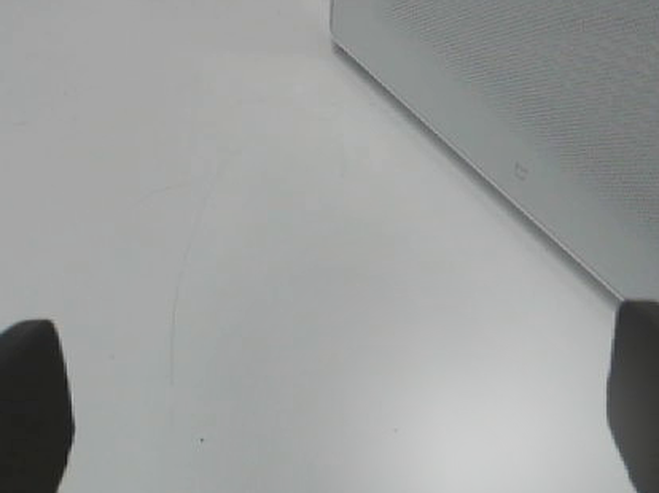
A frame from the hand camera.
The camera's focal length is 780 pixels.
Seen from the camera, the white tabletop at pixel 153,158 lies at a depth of 47.0 cm.
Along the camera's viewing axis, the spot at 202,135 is 48.1 cm out.
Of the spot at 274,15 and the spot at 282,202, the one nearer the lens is the spot at 282,202.
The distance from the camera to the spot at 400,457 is 36.4 cm.
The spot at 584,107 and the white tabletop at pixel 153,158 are 24.9 cm apart.
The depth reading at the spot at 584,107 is 36.6 cm.
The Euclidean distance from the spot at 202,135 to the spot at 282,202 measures 7.3 cm.
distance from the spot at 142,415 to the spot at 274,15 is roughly 30.9 cm
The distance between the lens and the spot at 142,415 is 37.2 cm.
